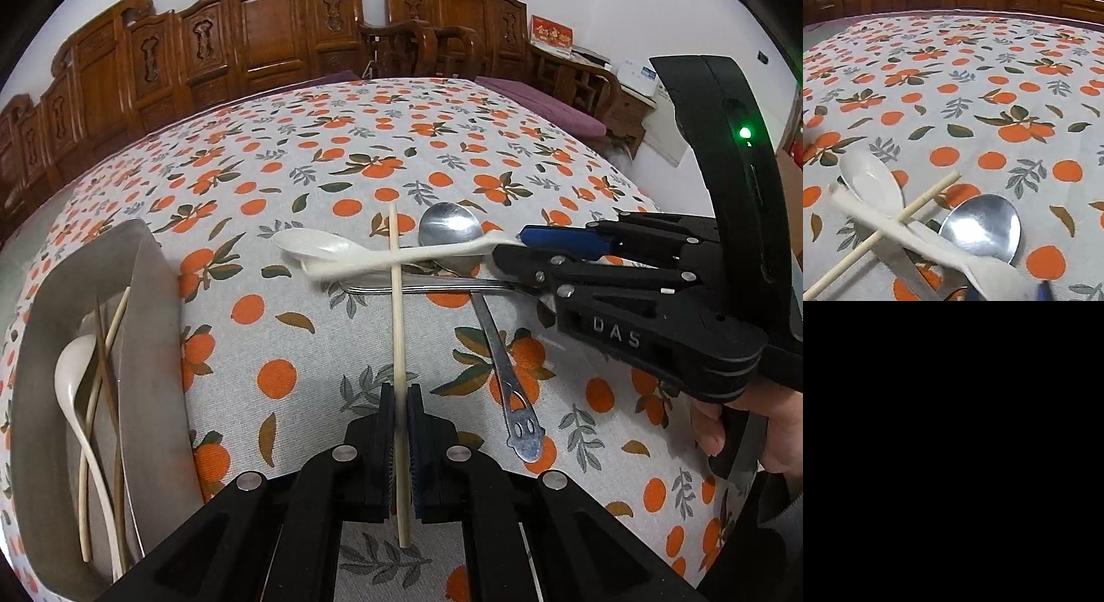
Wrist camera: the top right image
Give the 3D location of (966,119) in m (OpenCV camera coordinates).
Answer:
(0.010, -0.026, 0.254)

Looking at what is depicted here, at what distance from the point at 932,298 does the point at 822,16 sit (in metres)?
1.903

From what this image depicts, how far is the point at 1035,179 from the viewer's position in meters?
0.189

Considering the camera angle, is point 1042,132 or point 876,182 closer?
point 876,182

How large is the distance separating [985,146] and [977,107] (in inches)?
2.26

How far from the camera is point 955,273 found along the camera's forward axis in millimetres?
142

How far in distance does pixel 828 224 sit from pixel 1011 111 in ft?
0.565

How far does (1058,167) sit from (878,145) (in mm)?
140

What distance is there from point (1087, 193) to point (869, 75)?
0.301 metres

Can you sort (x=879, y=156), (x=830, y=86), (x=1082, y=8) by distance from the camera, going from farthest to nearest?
1. (x=1082, y=8)
2. (x=830, y=86)
3. (x=879, y=156)

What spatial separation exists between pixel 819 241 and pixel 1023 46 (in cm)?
35.6

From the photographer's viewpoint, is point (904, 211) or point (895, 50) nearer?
point (904, 211)

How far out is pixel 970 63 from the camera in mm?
355

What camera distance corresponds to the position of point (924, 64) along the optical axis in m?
0.369

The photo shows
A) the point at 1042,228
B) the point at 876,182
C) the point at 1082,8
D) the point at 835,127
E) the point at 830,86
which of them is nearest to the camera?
the point at 1042,228

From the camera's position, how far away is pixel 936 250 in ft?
0.448

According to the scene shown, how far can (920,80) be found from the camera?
330 mm

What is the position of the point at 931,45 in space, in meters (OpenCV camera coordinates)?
(-0.037, -0.159, 0.432)

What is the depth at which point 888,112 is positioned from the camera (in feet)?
0.919

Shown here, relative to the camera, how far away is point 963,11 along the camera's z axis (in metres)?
1.111

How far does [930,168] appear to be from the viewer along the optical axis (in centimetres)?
20.9

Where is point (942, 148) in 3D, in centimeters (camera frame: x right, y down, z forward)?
(-0.8, -0.1, 22.5)
